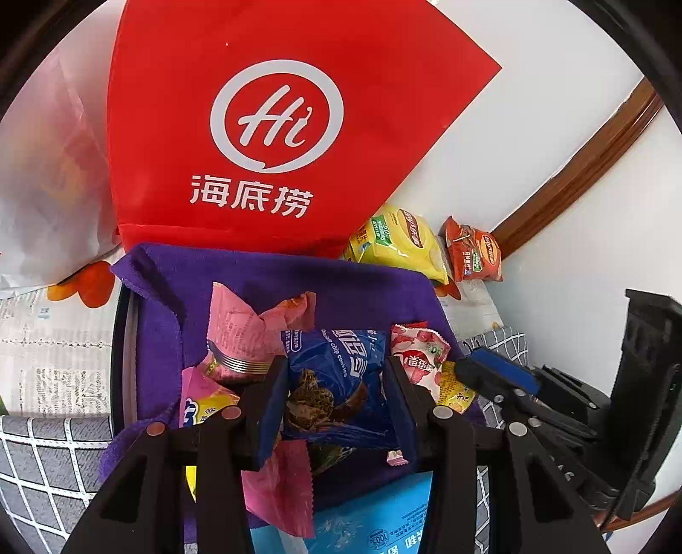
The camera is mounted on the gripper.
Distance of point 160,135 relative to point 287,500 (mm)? 224 mm
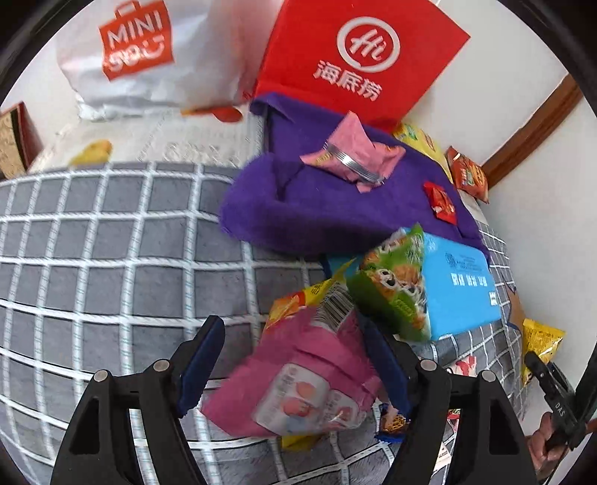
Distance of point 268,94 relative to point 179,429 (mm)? 306 mm
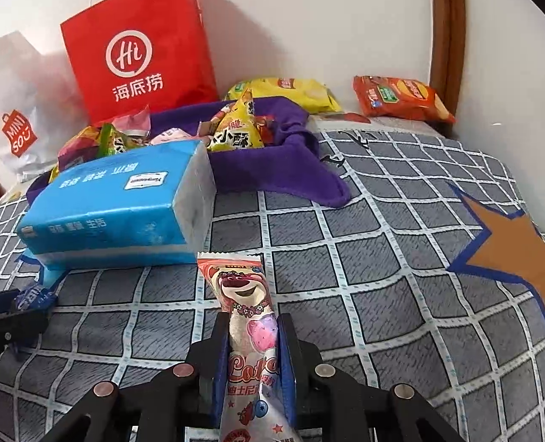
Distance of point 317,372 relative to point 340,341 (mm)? 51 mm
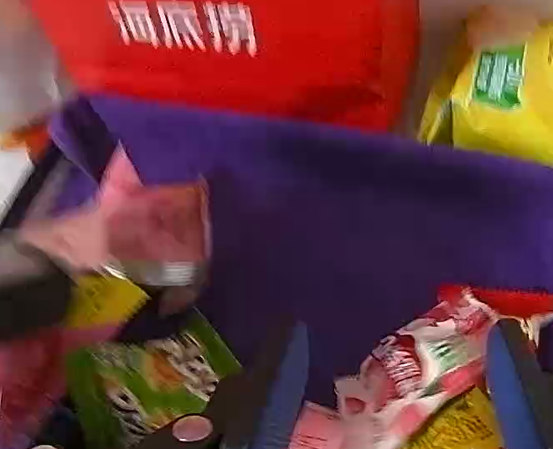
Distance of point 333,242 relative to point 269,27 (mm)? 113 mm
